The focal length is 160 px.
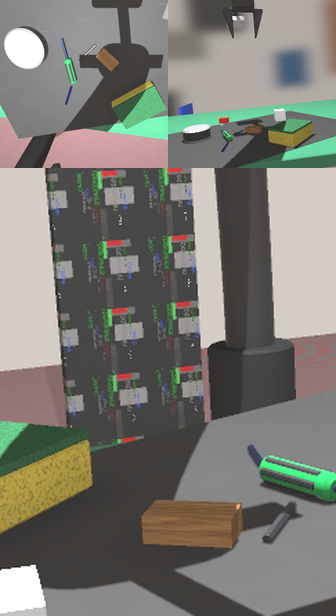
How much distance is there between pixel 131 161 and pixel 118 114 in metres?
1.27

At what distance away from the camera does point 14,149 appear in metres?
1.50

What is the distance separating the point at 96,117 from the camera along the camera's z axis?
1.453 ft

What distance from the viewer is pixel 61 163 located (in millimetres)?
1507

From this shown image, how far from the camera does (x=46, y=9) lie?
0.36 metres

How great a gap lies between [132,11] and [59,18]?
15.5 centimetres

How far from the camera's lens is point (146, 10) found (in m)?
0.34

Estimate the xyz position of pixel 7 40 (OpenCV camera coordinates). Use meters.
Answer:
(-0.156, -0.087, 0.359)

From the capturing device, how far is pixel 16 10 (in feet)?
1.21

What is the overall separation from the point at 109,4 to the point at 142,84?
0.19 m

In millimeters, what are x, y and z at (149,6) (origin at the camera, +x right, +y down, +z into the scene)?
(136, -158, 335)

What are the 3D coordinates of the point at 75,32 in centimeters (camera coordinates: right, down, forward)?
(-1.8, -11.2, 37.1)

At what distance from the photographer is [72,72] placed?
0.39 metres

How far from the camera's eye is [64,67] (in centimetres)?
40.2

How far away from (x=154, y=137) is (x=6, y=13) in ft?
1.60

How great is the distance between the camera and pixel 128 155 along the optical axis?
139.4 cm
